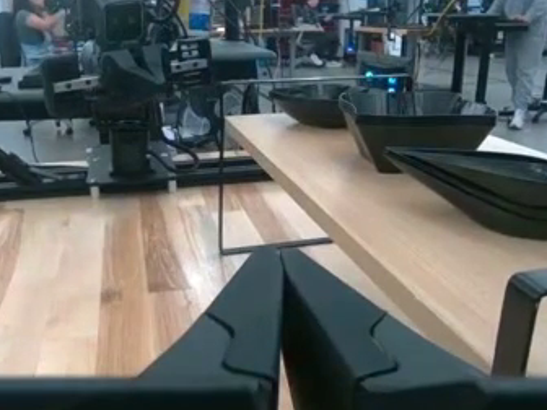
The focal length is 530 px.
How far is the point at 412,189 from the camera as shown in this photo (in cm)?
30.6

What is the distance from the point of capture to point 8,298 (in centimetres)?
46.0

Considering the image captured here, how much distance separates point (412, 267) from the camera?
21.5 centimetres

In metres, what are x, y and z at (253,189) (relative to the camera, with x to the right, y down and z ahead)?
(-0.031, -0.022, 0.747)

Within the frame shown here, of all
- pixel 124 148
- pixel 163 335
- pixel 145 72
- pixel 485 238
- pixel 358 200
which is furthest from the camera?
pixel 124 148

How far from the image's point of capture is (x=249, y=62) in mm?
1337

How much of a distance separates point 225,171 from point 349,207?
1.661 ft

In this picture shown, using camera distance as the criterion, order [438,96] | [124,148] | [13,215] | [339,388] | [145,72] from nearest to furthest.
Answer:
[339,388] → [438,96] → [145,72] → [13,215] → [124,148]

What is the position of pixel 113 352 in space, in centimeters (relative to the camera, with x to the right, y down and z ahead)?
(-12.2, 11.1, 39.5)

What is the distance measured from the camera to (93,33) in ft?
1.794

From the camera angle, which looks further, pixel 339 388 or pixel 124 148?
pixel 124 148

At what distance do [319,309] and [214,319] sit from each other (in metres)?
0.016

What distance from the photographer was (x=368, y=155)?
1.118 feet

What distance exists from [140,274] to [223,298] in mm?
450

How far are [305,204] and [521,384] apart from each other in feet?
0.864

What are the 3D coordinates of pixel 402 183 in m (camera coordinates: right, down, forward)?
(0.075, -0.013, 0.315)

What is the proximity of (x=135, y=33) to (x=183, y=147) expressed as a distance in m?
0.305

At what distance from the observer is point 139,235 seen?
0.599 meters

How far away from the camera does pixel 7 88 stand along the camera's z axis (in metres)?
1.302

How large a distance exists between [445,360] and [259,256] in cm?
4.5

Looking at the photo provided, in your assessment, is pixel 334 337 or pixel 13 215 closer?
pixel 334 337

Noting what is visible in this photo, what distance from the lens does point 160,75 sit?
0.556 m

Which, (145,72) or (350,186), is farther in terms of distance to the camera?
(145,72)
